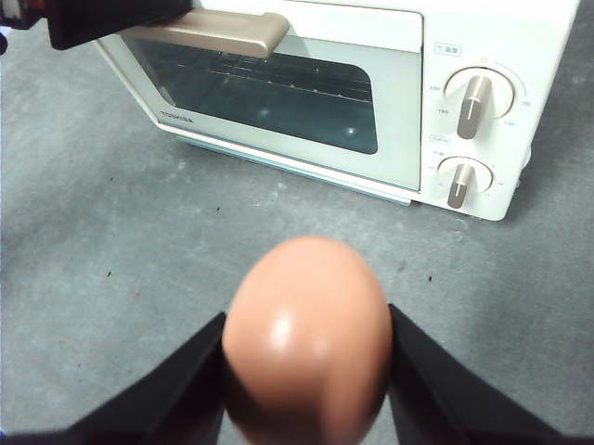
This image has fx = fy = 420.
Q: in the end effector's frame, how should the end effector translate to align with the oven? -> Right by 4.4 centimeters, up by 5.1 centimeters
Find the offset of the handle from the fingertip point, expressed in the gripper frame. -> Left by 5.3 centimeters, up by 8.4 centimeters, forward by 16.7 centimeters
Is the gap between the fingertips and the egg smaller than 5 centimeters? -> Yes
